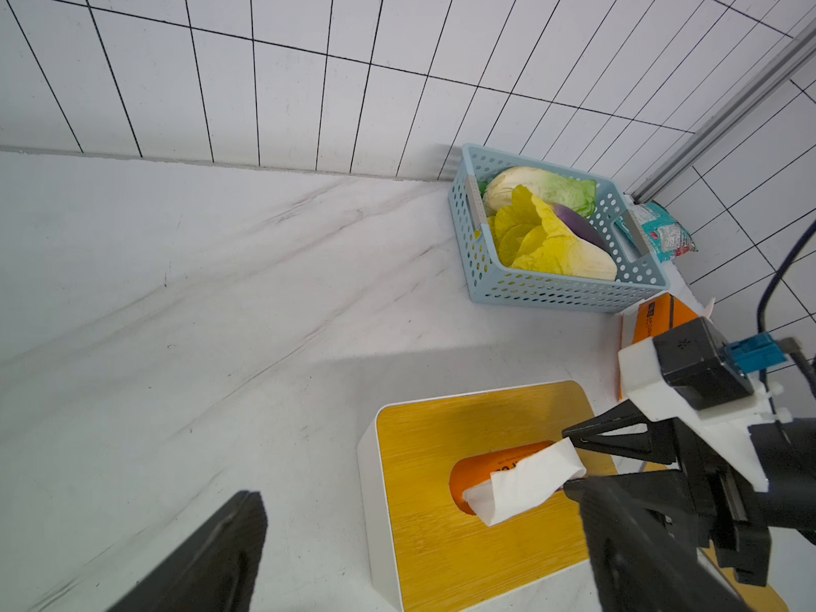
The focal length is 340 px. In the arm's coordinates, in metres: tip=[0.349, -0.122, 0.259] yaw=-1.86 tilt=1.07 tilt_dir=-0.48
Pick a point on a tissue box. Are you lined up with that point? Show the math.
Tissue box: at (445, 562)
Going straight down, the gripper lands at: (309, 529)
Error right in the picture ≈ 0.081 m
Error up in the picture ≈ -0.019 m
Picture right, in the arm's axes = (cos(yaw), sin(yaw)) = (cos(-1.86), sin(-1.86)) = (-0.285, -0.958)
Picture up, in the arm's axes = (-sin(yaw), cos(yaw)) = (0.958, -0.285)
Move = error right × picture right + error up × picture up = 0.081 × (-0.285, -0.958) + (-0.019) × (0.958, -0.285) = (-0.041, -0.072) m
New position = tip + move = (0.349, -0.122) + (-0.041, -0.072) = (0.308, -0.194) m
Length of the move = √((-0.041)² + (-0.072)²) = 0.083 m
Lined up (within 0.02 m)? 0.083 ≥ 0.02, so no
